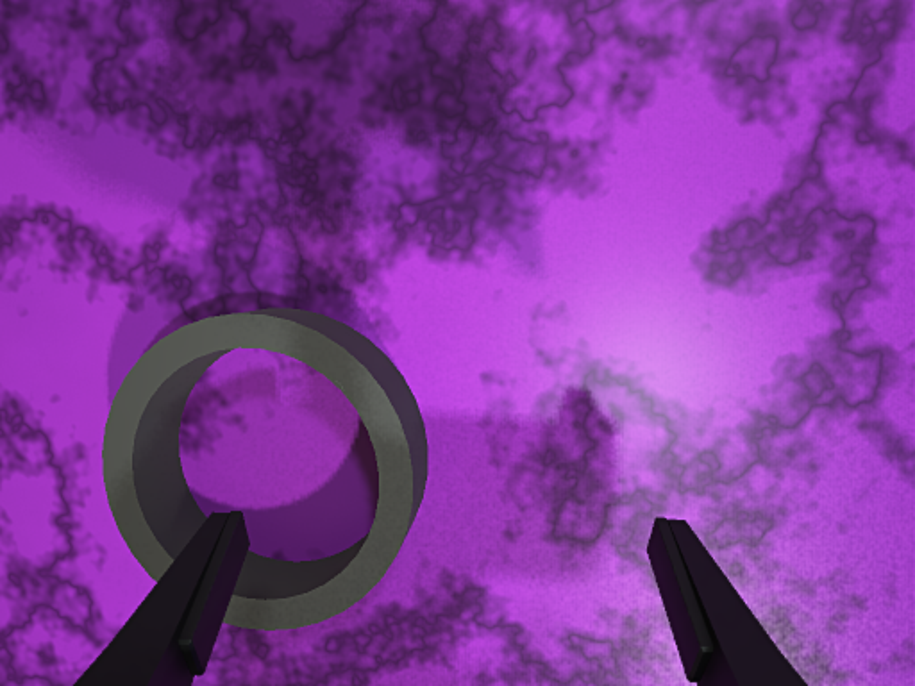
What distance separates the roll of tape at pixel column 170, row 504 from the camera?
7.7 inches.
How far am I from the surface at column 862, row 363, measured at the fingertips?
5.2 inches.
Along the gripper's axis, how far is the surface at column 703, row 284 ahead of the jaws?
3.0 inches.
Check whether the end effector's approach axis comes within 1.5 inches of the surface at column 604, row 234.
No.
